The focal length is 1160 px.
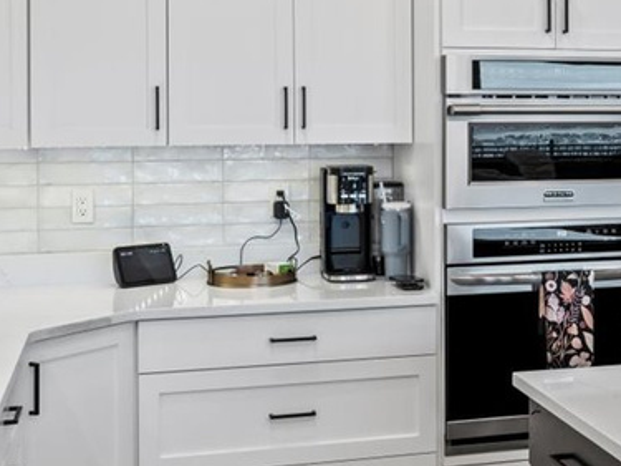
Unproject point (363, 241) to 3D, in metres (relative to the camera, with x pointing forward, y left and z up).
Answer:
(3.93, -0.18, -0.03)

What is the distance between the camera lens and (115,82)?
3.68 metres

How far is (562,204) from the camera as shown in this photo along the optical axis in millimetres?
3628

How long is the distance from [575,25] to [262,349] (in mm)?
1398

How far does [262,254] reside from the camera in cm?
411

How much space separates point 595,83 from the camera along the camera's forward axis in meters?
3.62

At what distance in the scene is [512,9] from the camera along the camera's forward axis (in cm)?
358

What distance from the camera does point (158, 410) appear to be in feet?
11.6

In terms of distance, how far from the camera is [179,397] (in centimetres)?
354

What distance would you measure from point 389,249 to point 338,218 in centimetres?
21

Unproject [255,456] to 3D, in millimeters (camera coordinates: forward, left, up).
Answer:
(3594, 149, -657)

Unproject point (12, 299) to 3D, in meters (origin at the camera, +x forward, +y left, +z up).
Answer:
(3.65, 0.86, -0.19)

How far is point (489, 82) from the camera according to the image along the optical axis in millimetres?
3569

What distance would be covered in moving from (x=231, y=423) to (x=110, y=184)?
36.9 inches

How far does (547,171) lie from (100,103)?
1.40 meters

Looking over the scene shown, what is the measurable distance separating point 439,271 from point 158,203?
1027 mm

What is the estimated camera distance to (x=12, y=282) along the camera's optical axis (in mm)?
3926

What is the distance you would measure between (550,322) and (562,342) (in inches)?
2.9
